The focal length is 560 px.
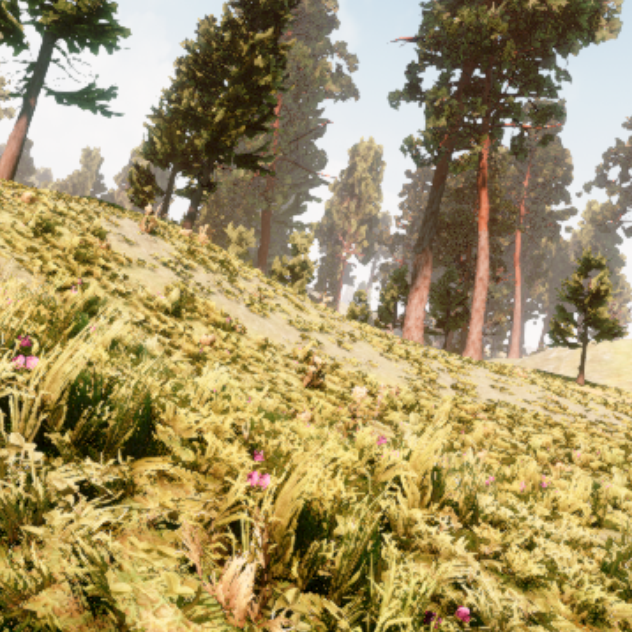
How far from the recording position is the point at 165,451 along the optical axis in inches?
105

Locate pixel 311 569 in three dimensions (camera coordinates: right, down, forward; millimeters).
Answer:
(-21, 843, 2093)

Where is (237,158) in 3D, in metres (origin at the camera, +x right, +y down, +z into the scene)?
(-3.60, -7.26, 24.75)

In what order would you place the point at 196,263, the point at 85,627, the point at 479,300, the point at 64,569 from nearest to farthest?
the point at 85,627, the point at 64,569, the point at 196,263, the point at 479,300

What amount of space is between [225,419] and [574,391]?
21128mm

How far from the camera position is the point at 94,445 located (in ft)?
8.02

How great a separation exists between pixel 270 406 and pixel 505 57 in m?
30.0

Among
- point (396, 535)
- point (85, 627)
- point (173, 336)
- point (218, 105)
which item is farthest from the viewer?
point (218, 105)

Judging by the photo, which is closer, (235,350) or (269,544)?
(269,544)

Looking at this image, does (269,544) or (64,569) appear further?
(269,544)

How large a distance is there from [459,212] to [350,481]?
5295cm

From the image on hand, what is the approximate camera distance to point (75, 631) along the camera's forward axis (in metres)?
1.49

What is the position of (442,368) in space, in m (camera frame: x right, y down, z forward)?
(3.95, 1.50, 18.47)

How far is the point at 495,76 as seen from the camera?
35.6 m

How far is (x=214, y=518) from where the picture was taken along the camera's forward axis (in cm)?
223

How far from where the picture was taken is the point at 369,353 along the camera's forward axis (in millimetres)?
17023

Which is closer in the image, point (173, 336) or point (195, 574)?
point (195, 574)

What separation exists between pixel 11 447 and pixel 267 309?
14172 mm

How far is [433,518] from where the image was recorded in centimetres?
333

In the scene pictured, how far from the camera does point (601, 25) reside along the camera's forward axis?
33.2m

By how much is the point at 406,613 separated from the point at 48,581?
1.04 m

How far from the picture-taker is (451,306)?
1558 inches

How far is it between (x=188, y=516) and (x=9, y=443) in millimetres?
697
